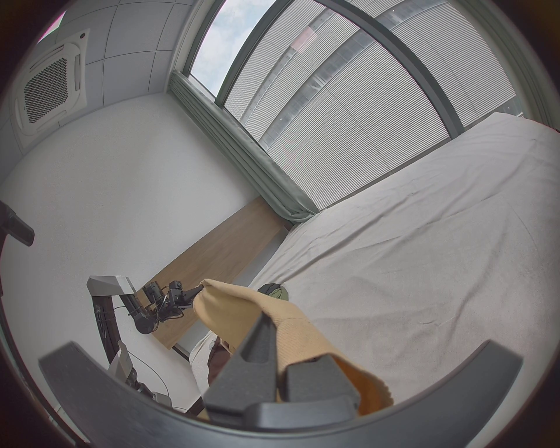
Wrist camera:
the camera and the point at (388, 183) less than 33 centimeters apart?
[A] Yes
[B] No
[B]
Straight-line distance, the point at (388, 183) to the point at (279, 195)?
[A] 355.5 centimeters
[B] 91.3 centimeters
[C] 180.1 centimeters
[B]
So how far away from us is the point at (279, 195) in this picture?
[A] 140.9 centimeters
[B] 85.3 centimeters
[A]
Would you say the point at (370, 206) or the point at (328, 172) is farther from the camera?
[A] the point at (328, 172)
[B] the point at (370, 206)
[A]
